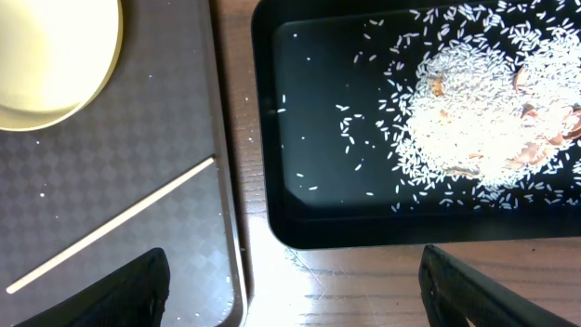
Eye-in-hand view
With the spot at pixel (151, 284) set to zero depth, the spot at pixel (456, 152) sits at 15.5 cm.
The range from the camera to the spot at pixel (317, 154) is 25.5 cm.
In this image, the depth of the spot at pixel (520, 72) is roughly 23.6 cm.
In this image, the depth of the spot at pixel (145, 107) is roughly 25.9 cm.
